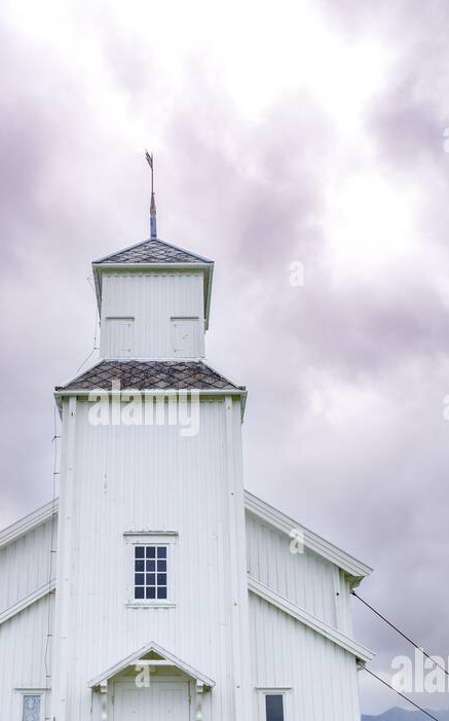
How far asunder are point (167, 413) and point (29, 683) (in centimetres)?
780

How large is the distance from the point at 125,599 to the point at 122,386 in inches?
226

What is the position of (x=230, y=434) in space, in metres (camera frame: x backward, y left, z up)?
(-21.37, -0.14, -1.96)

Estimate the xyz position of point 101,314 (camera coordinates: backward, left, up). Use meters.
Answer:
(-24.36, 3.67, 1.31)

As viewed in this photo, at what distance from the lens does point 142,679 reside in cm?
1887

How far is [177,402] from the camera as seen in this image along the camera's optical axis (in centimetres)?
2175

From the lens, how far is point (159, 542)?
20.1 m

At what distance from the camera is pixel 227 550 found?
2011cm

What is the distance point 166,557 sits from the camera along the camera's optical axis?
65.6 ft

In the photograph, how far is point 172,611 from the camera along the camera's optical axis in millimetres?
19492

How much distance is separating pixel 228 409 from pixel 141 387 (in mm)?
2437

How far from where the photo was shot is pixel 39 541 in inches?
887

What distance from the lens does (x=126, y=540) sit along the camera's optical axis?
20044 millimetres

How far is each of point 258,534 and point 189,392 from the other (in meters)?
4.69

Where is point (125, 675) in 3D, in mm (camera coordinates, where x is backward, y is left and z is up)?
(-18898, 2350, -7555)

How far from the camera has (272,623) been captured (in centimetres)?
2063

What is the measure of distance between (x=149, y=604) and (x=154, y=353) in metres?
7.47
